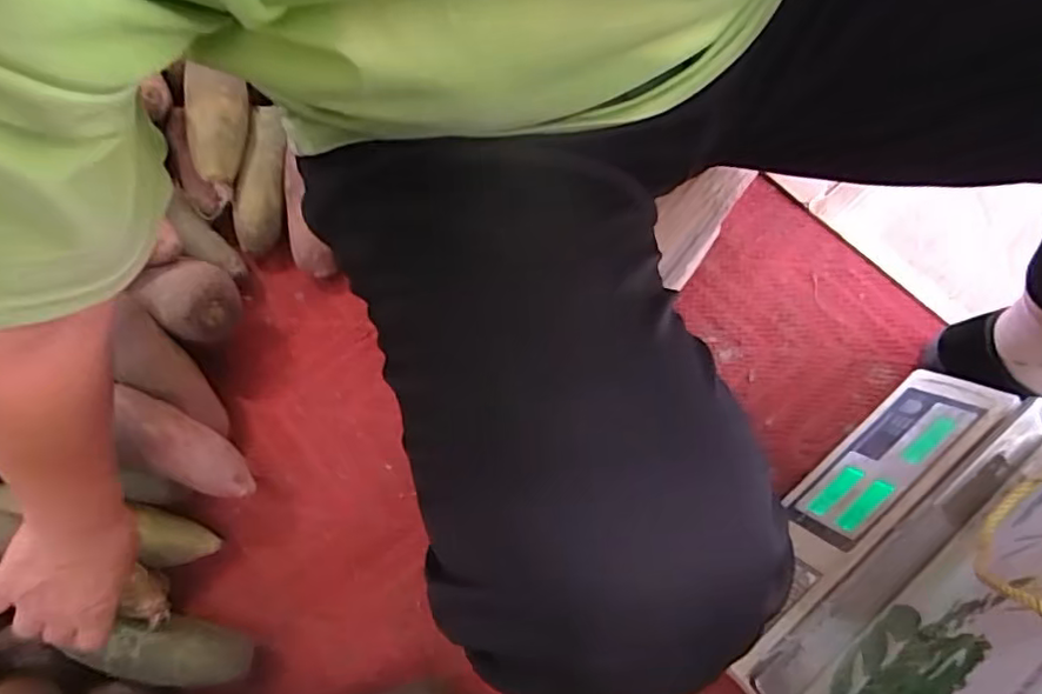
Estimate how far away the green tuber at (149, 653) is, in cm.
56.6
